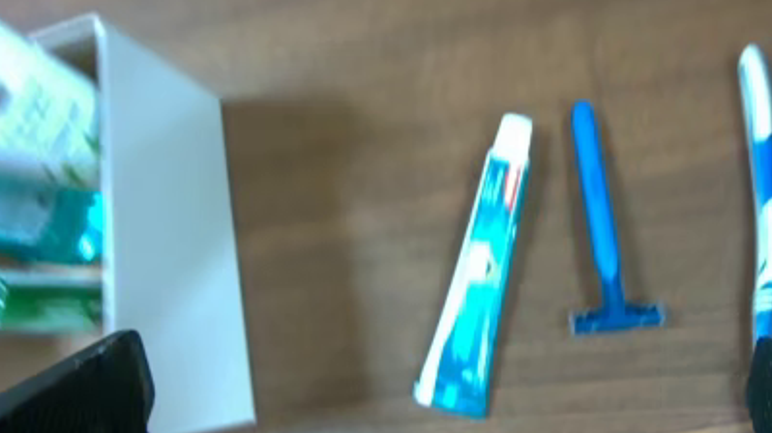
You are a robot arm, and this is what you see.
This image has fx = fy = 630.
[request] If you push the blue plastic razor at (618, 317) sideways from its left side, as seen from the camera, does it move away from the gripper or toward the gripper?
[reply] away from the gripper
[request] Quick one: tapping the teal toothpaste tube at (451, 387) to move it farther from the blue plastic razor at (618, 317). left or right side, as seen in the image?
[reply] right
